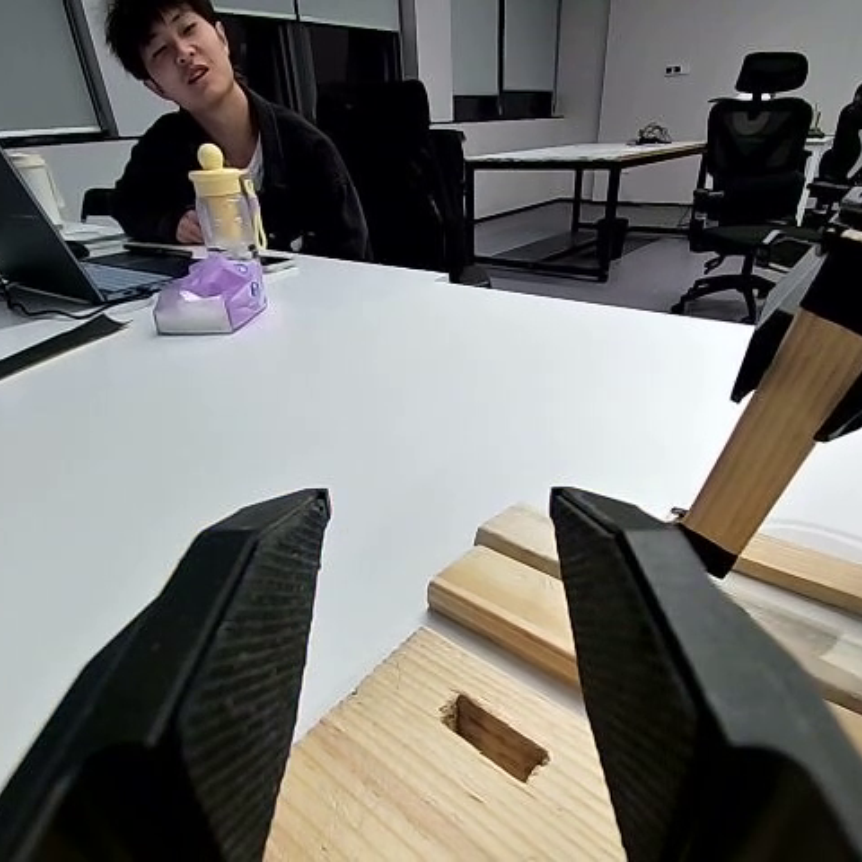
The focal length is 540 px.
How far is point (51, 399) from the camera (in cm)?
49.5
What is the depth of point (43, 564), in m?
0.30
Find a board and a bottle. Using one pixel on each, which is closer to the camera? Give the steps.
Board: at (444, 762), depth: about 17.7 cm
Bottle: at (228, 223), depth: about 79.8 cm
Depths: 17.7 < 79.8
Closer: board
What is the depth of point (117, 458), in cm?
40.0
